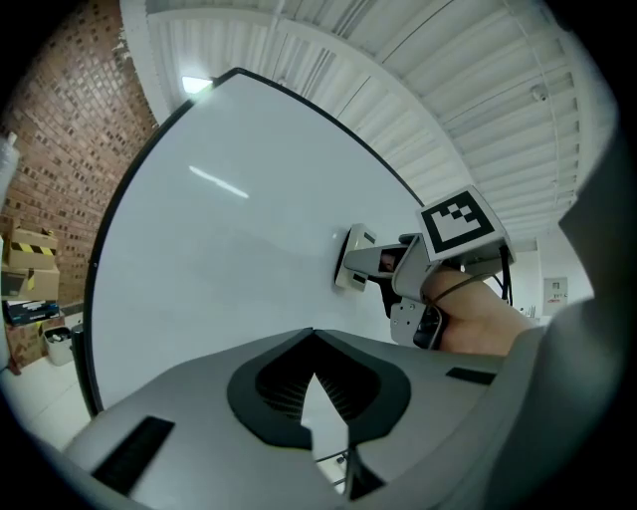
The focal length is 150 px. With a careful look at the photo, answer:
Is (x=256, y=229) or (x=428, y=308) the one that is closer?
(x=428, y=308)

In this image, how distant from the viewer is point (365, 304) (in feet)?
1.037

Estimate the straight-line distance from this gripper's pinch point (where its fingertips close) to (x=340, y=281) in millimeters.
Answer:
131

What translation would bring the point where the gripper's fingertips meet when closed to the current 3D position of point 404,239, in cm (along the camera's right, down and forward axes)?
(8.6, -6.4, 3.5)

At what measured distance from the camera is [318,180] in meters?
0.279

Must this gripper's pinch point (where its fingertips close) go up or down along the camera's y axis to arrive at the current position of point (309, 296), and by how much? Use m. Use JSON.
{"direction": "down", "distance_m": 0.029}

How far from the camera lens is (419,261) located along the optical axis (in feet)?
0.382

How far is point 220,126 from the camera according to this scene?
0.624 feet

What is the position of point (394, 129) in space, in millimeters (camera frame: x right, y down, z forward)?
(799, -1200, 1174)

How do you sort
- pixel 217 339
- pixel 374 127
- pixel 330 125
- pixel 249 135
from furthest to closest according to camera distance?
pixel 374 127
pixel 330 125
pixel 249 135
pixel 217 339

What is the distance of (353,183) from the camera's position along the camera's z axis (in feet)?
1.064

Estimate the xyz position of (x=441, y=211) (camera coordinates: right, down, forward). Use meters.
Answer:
(0.117, -0.035, 0.114)

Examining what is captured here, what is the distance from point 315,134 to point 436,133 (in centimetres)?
155.7

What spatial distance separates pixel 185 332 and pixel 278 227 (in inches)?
8.45

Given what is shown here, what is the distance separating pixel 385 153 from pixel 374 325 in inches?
73.88

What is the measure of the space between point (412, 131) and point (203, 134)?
5.811ft

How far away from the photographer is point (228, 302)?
0.195 m

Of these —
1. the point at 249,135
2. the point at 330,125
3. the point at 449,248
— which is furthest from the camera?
the point at 330,125

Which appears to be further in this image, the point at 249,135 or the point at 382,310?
the point at 382,310

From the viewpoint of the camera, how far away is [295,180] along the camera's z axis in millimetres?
256

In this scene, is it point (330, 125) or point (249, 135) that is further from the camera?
point (330, 125)

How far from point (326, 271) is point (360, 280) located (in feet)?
0.209

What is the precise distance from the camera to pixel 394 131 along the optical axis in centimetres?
119.6

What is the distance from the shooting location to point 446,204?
0.368 ft

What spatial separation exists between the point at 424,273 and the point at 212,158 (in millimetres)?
311

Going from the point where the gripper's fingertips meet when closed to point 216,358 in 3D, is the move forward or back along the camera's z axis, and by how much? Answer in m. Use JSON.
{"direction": "back", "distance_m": 0.054}

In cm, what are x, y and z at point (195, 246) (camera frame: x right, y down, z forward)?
(-16.7, -0.4, 17.8)
